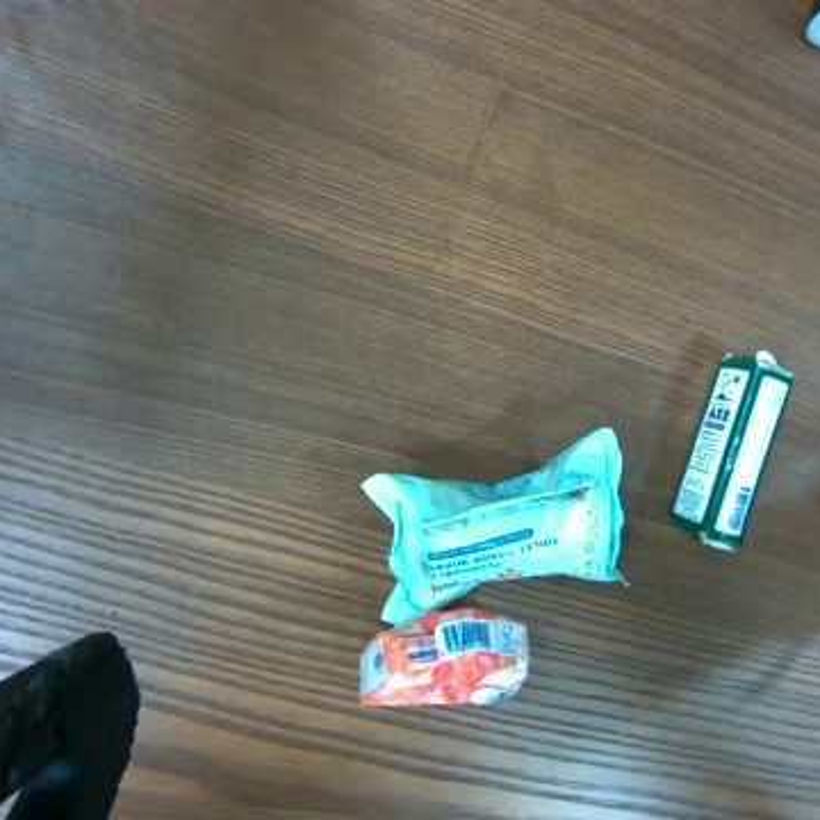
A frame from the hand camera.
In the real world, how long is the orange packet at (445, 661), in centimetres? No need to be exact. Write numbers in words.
seven centimetres
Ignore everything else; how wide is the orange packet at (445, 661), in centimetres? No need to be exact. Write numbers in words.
four centimetres
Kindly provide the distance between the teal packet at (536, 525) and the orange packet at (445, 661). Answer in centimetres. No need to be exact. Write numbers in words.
seven centimetres
